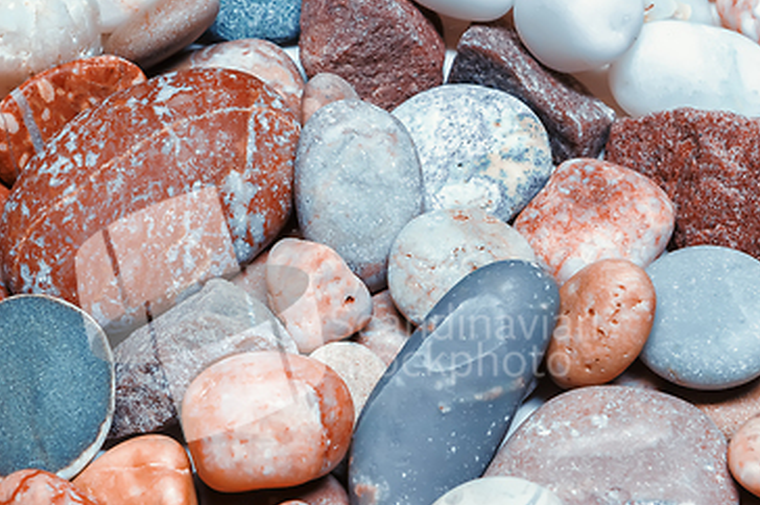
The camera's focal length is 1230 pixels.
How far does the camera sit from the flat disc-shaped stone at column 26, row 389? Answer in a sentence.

The camera sees the flat disc-shaped stone at column 26, row 389 at a depth of 24.4 cm.

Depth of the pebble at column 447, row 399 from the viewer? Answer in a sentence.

In this image, the depth of the pebble at column 447, row 399 is roughly 23.9 cm.

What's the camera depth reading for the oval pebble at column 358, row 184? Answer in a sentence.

Looking through the camera, the oval pebble at column 358, row 184 is about 26.5 cm away.

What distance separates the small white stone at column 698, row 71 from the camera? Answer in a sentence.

In camera coordinates, the small white stone at column 698, row 71 has a depth of 27.8 cm.

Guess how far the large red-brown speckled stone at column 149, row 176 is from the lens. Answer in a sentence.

The range from the camera to the large red-brown speckled stone at column 149, row 176 is 26.2 cm.

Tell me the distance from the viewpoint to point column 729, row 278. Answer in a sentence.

The z-distance from the camera to point column 729, row 278 is 25.2 cm.

